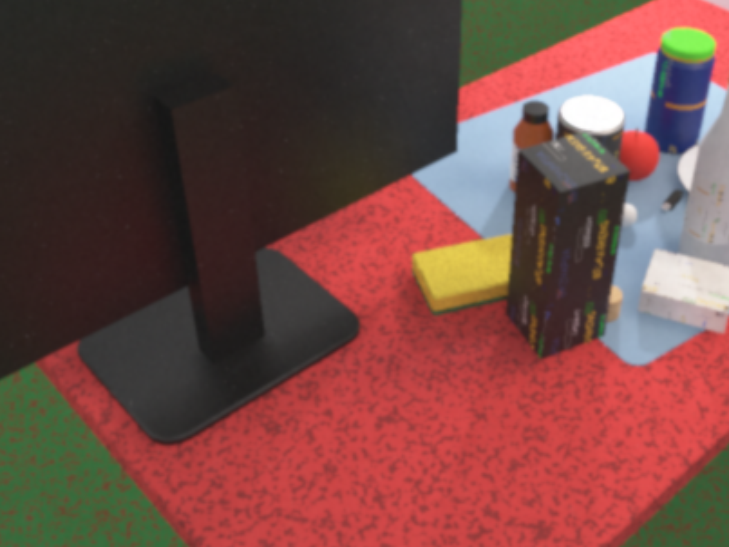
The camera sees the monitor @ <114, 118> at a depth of 0.77 m.
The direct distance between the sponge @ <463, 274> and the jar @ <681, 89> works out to 0.36 m.
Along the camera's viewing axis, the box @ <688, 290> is 0.96 m out.
